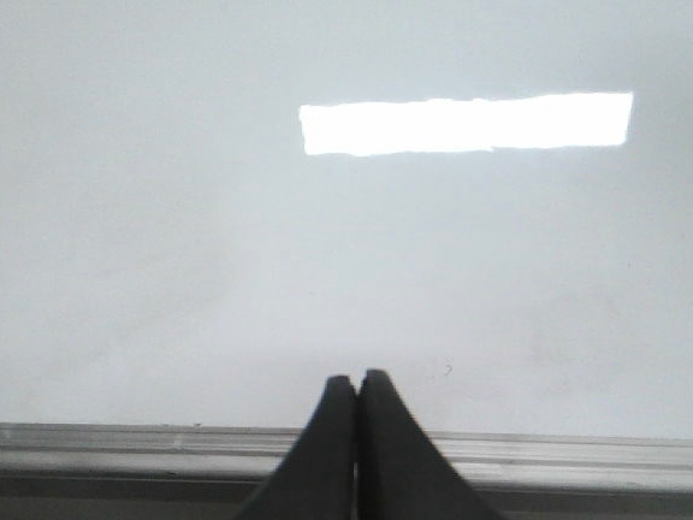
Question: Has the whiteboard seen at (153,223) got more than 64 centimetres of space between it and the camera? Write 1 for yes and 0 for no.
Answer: 0

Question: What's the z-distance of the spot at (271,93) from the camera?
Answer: 27.8 centimetres

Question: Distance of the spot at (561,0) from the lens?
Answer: 26.6 centimetres

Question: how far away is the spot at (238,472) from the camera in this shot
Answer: 23.9 centimetres

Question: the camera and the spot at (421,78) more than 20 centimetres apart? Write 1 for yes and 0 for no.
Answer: 1

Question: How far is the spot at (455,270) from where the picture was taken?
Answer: 25.1 centimetres

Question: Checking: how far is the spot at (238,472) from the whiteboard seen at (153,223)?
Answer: 11.7 centimetres

